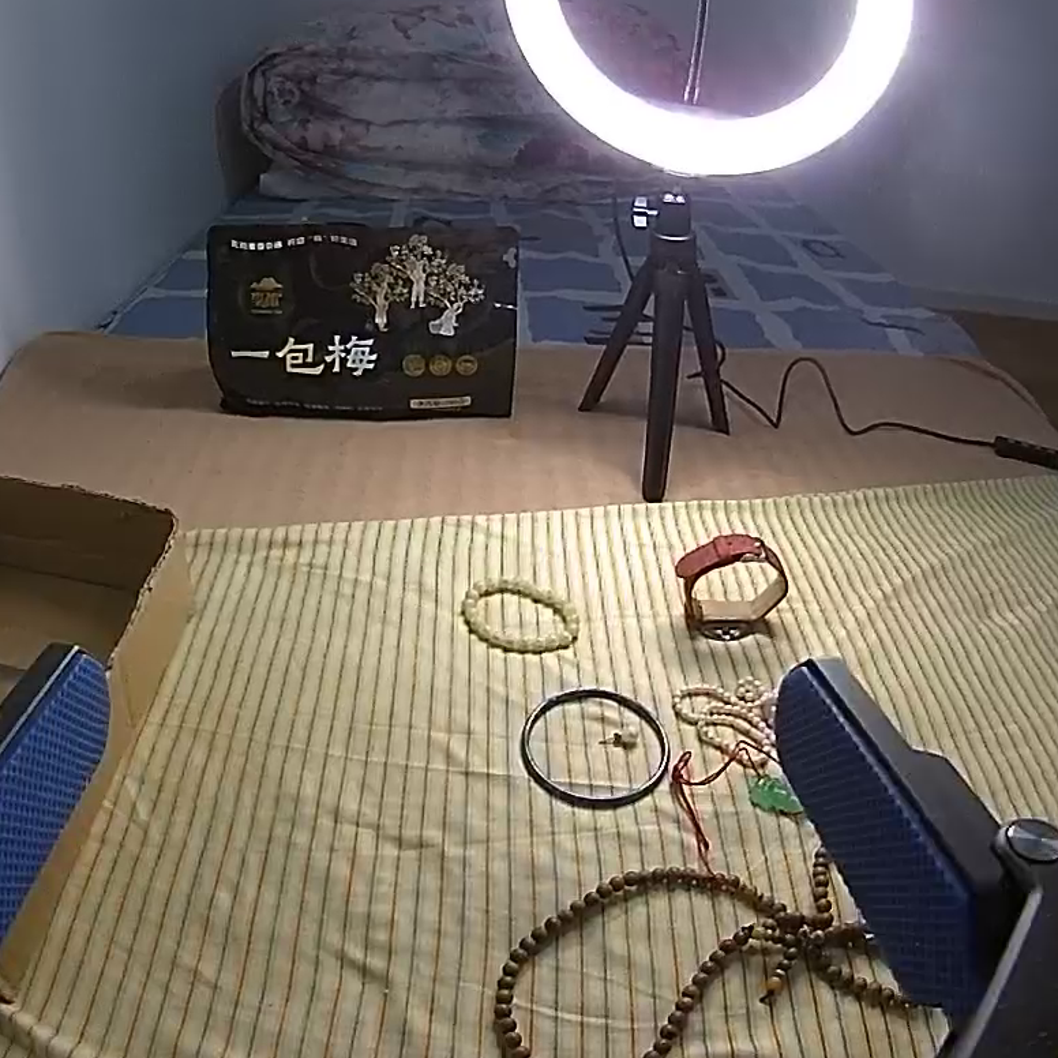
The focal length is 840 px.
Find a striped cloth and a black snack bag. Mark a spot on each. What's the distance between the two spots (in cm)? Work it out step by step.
Striped cloth: pixel (244, 1049), depth ≈ 23.6 cm
Black snack bag: pixel (321, 315), depth ≈ 62.1 cm
Offset in the image plane ≈ 30.7 cm
Depth offset = 62.1 − 23.6 = 38.5 cm
Distance = √(offset in the image plane² + depth offset²) = √(30.7² + 38.5²) = 49.2 cm
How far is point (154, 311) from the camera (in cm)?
89.8
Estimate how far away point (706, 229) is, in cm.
118.2
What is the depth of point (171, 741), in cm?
36.5
